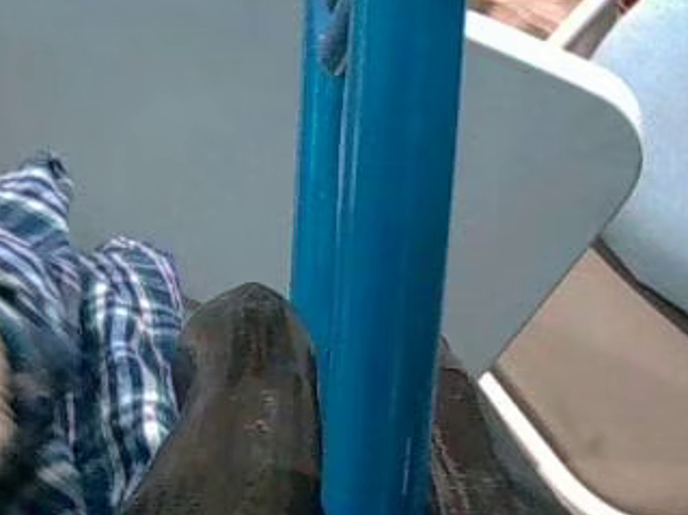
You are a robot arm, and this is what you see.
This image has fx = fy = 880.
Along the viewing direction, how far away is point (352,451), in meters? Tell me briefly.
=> From the viewpoint of this photo, point (352,451) is 0.060 m away.
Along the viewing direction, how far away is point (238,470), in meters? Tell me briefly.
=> From the viewpoint of this photo, point (238,470) is 0.062 m away.
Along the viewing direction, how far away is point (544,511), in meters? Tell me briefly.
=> From the viewpoint of this photo, point (544,511) is 0.066 m away.
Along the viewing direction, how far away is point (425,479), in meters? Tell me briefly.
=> From the viewpoint of this photo, point (425,479) is 0.062 m away.
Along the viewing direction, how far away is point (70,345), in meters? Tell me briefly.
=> From the viewpoint of this photo, point (70,345) is 0.202 m away.
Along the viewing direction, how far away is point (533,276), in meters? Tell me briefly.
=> From the viewpoint of this photo, point (533,276) is 0.429 m away.
